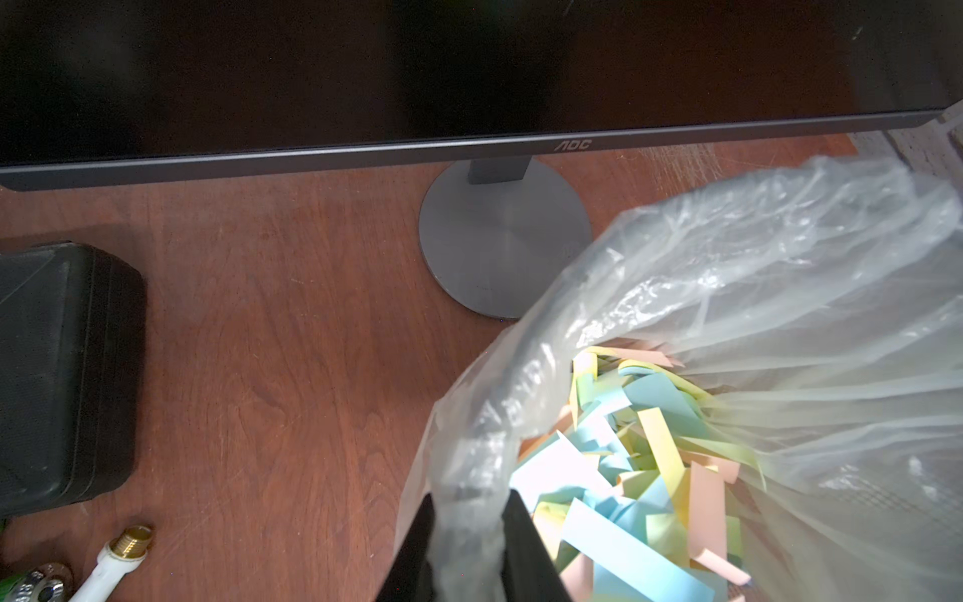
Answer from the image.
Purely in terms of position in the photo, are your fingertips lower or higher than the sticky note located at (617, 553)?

higher

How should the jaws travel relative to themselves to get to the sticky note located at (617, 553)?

7cm to the right / 9cm down / 4cm forward

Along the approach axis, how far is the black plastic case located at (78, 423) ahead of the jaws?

11cm

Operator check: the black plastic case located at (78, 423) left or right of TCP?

left

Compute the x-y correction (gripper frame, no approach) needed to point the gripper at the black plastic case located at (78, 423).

28cm to the left / 9cm down

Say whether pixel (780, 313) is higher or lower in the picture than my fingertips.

higher

